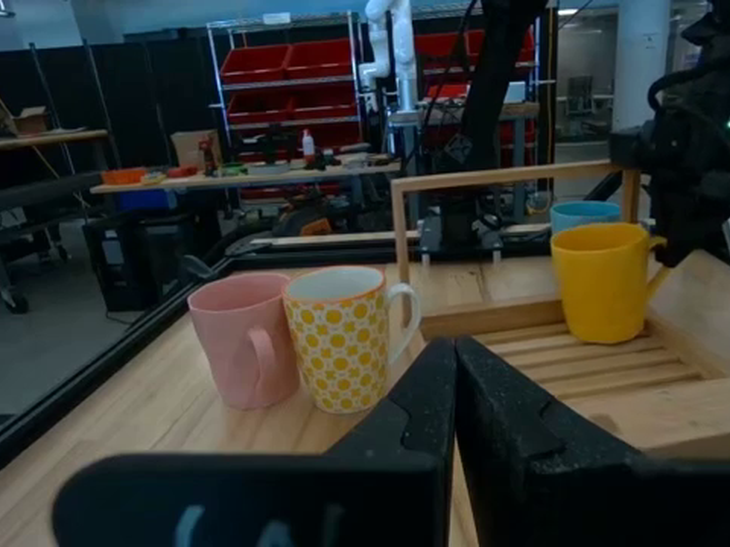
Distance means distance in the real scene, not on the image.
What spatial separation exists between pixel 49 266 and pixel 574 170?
509.3cm

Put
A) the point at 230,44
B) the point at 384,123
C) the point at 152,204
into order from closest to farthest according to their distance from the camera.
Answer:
the point at 384,123, the point at 152,204, the point at 230,44

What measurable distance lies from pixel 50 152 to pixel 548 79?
399.1cm

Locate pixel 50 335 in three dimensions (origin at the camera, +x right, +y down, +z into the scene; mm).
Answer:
(-1884, 374, 3157)

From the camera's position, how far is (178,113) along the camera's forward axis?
4830mm

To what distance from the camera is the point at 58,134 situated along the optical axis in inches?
152.86

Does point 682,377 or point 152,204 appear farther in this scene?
point 152,204

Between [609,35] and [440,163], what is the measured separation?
435.7cm

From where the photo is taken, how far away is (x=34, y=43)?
184.15 inches

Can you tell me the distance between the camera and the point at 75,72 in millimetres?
4683

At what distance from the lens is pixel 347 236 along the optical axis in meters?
0.898

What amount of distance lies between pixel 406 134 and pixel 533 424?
9.678 ft

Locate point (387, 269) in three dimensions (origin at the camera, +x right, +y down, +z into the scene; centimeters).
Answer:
(3.5, -0.6, 75.3)

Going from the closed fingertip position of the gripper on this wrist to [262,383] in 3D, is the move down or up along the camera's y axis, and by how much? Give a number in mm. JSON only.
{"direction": "down", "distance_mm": 73}

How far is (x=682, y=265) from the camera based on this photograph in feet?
2.125

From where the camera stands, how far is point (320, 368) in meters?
0.397

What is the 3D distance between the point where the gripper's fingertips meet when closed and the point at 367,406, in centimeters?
32.3

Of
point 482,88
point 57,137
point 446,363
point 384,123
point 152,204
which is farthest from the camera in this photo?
point 57,137

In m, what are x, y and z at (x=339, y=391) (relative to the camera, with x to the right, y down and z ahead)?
(-0.019, 0.096, 0.403)

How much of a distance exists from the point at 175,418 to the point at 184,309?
0.873ft

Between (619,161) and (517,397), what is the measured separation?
0.448 metres

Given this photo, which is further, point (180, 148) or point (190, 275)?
point (180, 148)

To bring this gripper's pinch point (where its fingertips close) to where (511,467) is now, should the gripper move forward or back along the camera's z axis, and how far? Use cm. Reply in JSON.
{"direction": "back", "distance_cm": 4.4}

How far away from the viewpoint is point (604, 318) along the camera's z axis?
0.447 metres

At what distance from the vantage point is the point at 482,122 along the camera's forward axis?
64.9cm

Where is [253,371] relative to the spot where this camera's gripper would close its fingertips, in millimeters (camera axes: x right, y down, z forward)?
(-113, 61, 311)
